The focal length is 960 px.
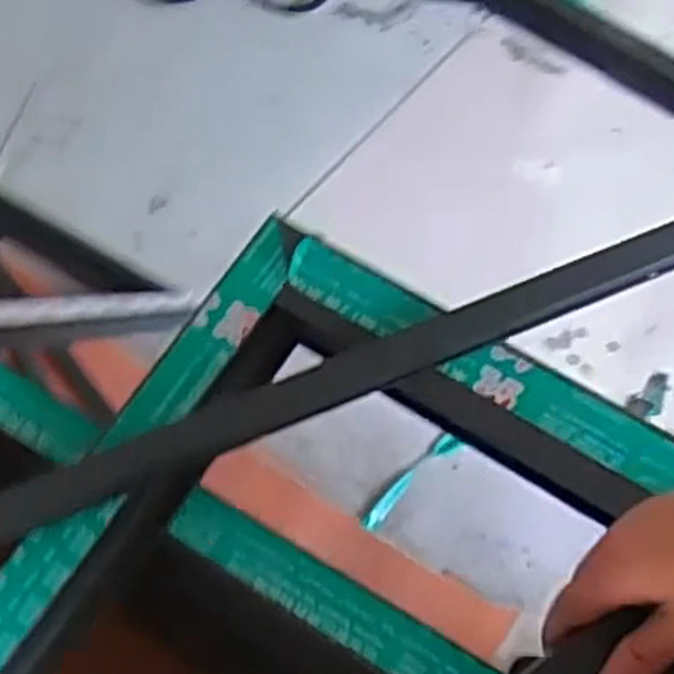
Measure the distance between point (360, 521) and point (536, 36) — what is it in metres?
0.950

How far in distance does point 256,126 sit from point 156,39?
0.875 feet

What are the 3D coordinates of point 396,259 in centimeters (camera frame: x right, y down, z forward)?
(9.7, -12.8, 160.6)

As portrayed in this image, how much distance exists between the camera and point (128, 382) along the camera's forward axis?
1402 millimetres

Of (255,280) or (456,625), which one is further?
(456,625)

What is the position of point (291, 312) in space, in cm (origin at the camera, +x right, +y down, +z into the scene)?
(-3.5, -1.9, 73.7)

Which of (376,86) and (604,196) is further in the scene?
(376,86)

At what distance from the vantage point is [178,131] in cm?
180.2

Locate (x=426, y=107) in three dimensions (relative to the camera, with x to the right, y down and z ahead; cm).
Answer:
(15.7, -40.8, 173.3)

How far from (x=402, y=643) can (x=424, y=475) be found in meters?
0.753

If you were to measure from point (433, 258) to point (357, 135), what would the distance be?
1.233 ft

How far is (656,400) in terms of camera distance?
1.523 meters

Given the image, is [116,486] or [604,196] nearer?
[116,486]

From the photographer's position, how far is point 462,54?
1.778 meters

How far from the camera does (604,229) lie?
1.632 m

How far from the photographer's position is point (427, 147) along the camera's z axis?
66.79 inches

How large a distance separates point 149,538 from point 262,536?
9.1cm

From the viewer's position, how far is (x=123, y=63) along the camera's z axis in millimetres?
1858

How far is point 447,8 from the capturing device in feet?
6.134

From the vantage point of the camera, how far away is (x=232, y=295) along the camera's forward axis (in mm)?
752

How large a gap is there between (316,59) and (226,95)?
0.183 metres

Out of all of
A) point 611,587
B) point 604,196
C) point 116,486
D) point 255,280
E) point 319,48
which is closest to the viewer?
point 611,587

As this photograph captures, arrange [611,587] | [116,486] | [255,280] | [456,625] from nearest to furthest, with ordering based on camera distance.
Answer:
[611,587], [116,486], [255,280], [456,625]
